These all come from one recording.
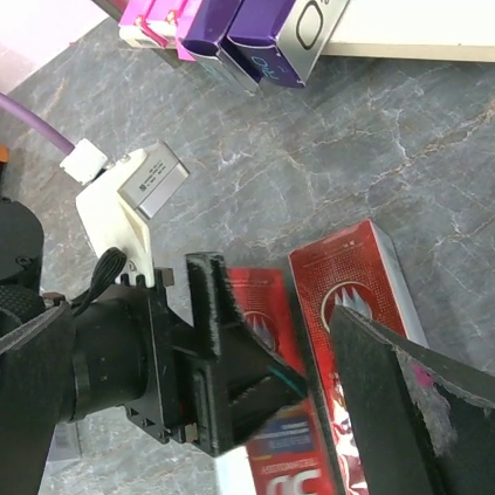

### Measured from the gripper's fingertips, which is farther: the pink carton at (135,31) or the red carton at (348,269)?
the pink carton

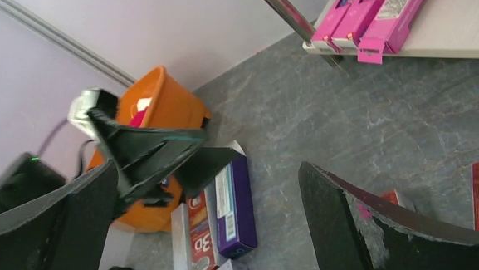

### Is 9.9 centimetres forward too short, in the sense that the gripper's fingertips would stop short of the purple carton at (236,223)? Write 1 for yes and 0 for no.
1

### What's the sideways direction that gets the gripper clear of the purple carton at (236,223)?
left

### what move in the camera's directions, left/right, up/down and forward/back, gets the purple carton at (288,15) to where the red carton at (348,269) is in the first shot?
right: 3.6 centimetres, down: 14.3 centimetres and forward: 1.0 centimetres

